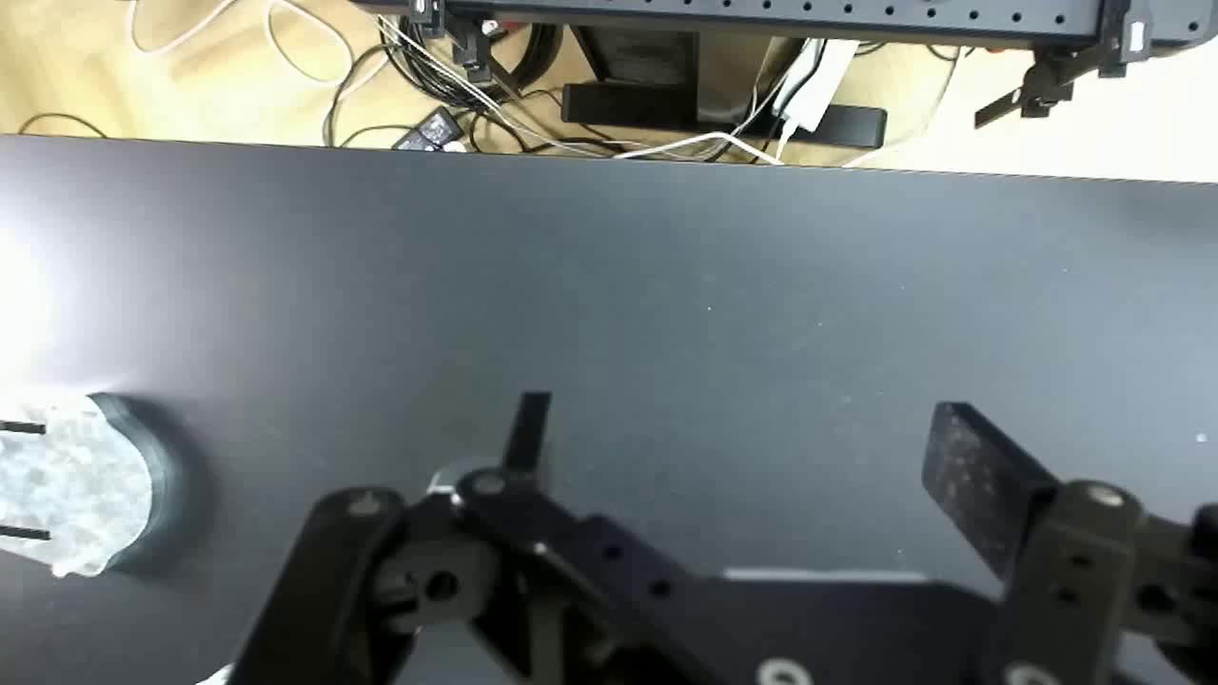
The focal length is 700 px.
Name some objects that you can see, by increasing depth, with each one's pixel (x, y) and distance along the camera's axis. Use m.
- white power strip: [812, 82], 1.367 m
- black cable: [541, 49], 1.490 m

